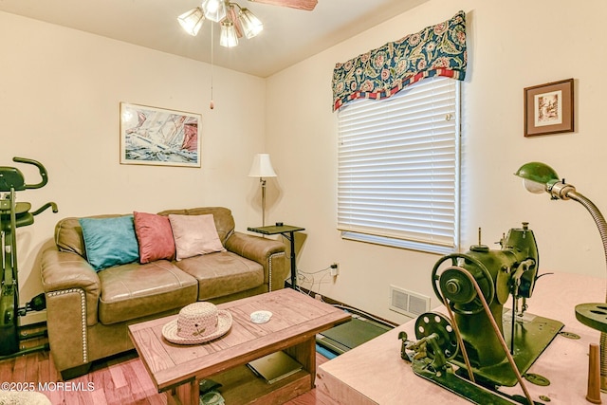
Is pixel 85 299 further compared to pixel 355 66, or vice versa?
pixel 355 66

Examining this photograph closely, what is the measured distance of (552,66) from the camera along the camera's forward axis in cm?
177

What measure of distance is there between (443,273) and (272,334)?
1.07 meters

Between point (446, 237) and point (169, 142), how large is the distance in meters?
2.80

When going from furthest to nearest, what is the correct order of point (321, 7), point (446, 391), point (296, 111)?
point (296, 111)
point (321, 7)
point (446, 391)

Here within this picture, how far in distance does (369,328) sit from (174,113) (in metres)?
2.84

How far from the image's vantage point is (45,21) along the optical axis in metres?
2.64

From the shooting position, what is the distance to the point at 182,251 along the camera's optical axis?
113 inches

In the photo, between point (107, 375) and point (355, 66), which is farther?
point (355, 66)

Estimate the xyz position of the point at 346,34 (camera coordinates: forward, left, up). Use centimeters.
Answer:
(287, -39, 153)

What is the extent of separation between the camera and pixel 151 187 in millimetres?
3230

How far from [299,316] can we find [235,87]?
3.00 m

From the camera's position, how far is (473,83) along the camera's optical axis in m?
2.11

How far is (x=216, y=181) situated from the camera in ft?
12.1

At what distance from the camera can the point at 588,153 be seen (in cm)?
167

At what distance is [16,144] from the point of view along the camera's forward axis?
2.58 metres

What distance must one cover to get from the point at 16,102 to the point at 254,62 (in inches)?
85.3

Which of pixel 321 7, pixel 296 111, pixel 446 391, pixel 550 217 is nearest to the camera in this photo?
pixel 446 391

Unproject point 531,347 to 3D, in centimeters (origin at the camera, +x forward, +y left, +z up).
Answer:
(77, -56, -35)

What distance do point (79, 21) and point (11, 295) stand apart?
2.20 m

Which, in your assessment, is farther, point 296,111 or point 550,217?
point 296,111

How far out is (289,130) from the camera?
369 cm

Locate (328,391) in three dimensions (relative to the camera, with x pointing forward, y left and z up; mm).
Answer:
(668, -53, -400)
